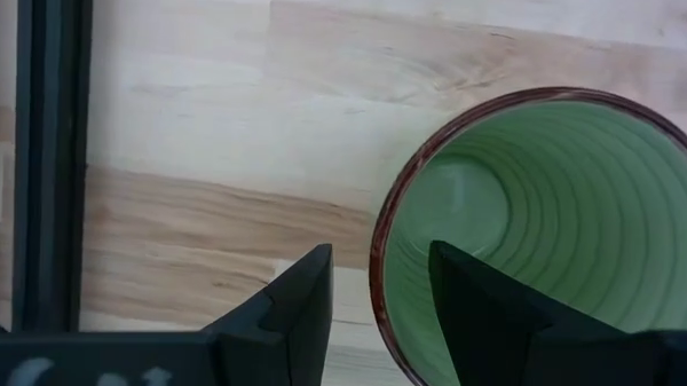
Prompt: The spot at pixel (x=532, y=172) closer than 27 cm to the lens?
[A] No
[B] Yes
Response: B

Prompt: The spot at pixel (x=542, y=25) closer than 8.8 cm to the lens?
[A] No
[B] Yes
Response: A

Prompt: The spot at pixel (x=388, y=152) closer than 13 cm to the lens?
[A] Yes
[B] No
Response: B

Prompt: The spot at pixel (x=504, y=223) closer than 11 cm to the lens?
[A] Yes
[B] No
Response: B

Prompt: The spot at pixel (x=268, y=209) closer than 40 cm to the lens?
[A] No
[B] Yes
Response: B

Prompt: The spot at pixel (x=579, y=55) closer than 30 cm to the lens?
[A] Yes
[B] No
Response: A

